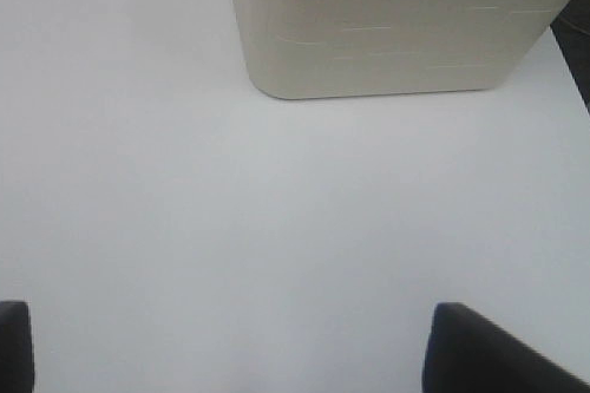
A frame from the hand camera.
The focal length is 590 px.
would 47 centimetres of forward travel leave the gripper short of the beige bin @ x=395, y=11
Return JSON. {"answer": false}
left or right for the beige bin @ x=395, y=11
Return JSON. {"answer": "right"}
